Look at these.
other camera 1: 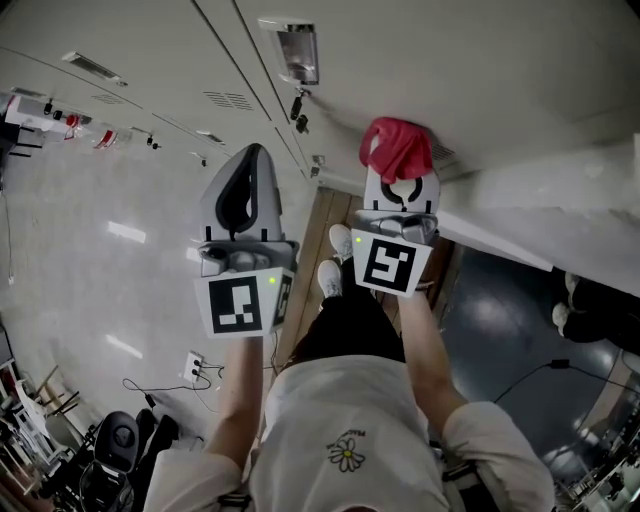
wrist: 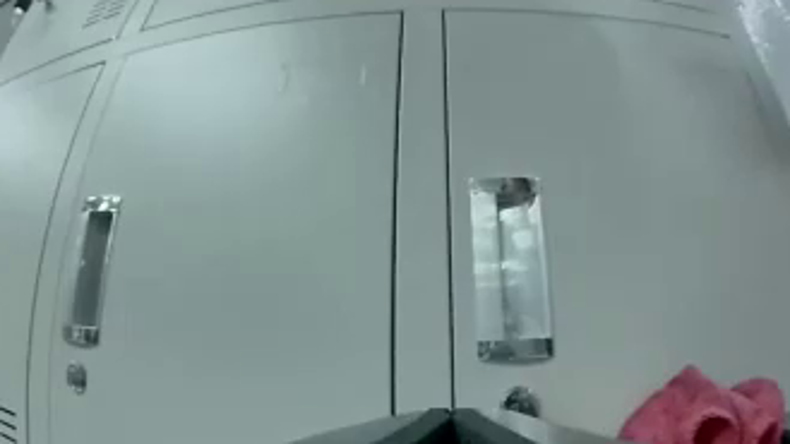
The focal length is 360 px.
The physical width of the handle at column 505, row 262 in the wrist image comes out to 0.042 meters.
